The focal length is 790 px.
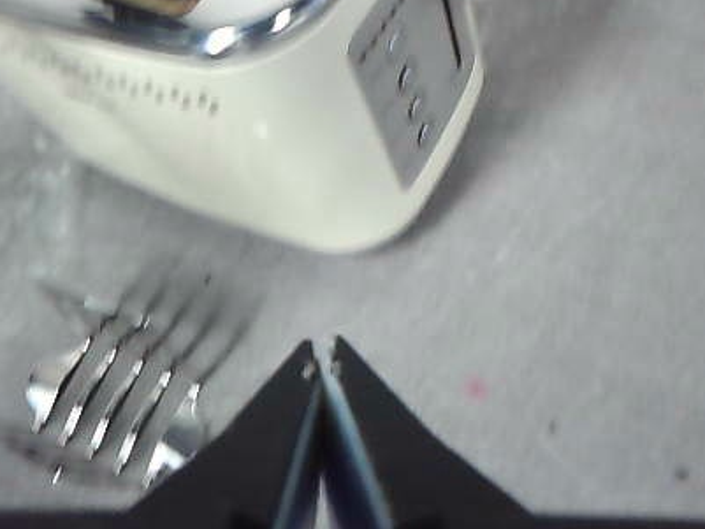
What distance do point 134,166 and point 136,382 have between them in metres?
0.116

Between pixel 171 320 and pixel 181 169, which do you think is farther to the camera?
pixel 171 320

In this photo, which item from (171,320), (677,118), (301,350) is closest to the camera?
(301,350)

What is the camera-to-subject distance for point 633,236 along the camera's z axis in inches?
15.21

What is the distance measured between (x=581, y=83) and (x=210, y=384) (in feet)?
0.836

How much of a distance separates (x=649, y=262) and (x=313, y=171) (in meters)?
0.167

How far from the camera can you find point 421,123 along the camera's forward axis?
1.183ft

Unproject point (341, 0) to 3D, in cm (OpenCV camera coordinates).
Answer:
(-0.4, -9.2, 27.0)

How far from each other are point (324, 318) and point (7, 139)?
10.86 inches

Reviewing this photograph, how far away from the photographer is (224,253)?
17.53 inches

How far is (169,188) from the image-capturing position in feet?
1.402

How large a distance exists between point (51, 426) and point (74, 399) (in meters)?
0.018

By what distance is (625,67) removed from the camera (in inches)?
16.79

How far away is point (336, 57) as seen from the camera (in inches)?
11.17

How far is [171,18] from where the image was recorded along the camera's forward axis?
0.273m

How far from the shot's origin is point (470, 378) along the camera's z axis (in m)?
0.378

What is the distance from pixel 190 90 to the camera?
292 mm

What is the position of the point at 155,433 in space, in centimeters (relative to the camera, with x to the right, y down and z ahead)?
(-10.0, 8.6, 40.8)

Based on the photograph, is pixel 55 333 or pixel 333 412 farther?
pixel 55 333

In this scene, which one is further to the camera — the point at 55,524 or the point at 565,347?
the point at 565,347

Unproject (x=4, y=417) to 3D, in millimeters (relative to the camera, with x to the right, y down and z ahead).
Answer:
(-191, 84, 437)

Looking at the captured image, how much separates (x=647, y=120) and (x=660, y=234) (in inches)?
2.58

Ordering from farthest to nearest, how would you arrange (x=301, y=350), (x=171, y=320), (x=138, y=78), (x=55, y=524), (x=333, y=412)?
(x=171, y=320) > (x=138, y=78) > (x=301, y=350) > (x=333, y=412) > (x=55, y=524)
